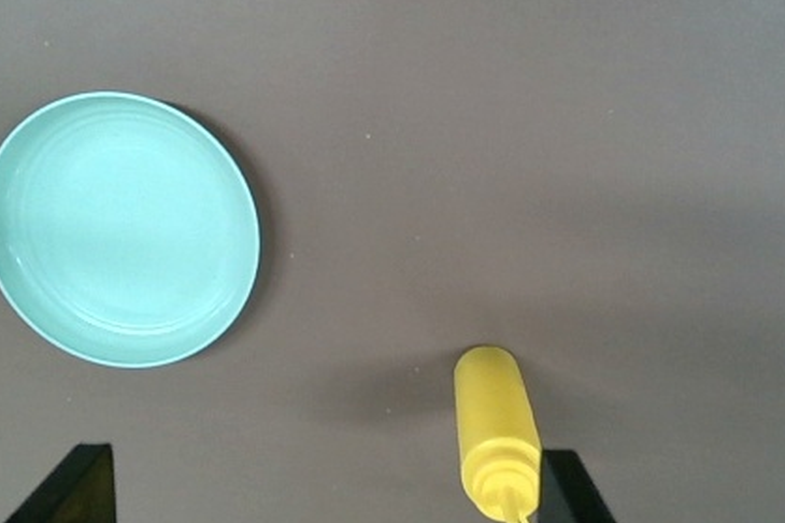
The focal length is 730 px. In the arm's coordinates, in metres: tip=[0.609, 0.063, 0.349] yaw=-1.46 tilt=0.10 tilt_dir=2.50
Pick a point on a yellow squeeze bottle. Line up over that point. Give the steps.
Yellow squeeze bottle: pixel (498, 432)
Spot straight below the gripper: (394, 191)
Gap right in the picture ≈ 0.060 m
Gap up in the picture ≈ -0.098 m
Picture right, in the arm's axes = (cos(yaw), sin(yaw)) = (cos(-1.46), sin(-1.46)) = (0.111, -0.994)
Picture up, in the arm's axes = (-sin(yaw), cos(yaw)) = (0.994, 0.111)
Move = gap right * picture right + gap up * picture up = 0.060 * (0.111, -0.994) + (-0.098) * (0.994, 0.111) = (-0.091, -0.071) m
New position = tip + move = (0.609, 0.063) + (-0.091, -0.071) = (0.518, -0.008) m
Length of the move = sqrt((-0.091)^2 + (-0.071)^2) = 0.115 m
Lined up to begin with (within 0.02 m)? 0.115 >= 0.02, so no
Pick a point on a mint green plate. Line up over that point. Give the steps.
Mint green plate: pixel (120, 225)
Spot straight below the gripper: (394, 191)
Gap right in the picture ≈ -0.196 m
Gap up in the picture ≈ -0.024 m
Picture right, in the arm's axes = (cos(yaw), sin(yaw)) = (cos(-1.46), sin(-1.46)) = (0.111, -0.994)
Picture up, in the arm's axes = (-sin(yaw), cos(yaw)) = (0.994, 0.111)
Move = gap right * picture right + gap up * picture up = -0.196 * (0.111, -0.994) + (-0.024) * (0.994, 0.111) = (-0.046, 0.192) m
New position = tip + move = (0.609, 0.063) + (-0.046, 0.192) = (0.563, 0.255) m
Length of the move = sqrt((-0.046)^2 + 0.192^2) = 0.197 m
Lined up to begin with (within 0.02 m)? 0.197 >= 0.02, so no
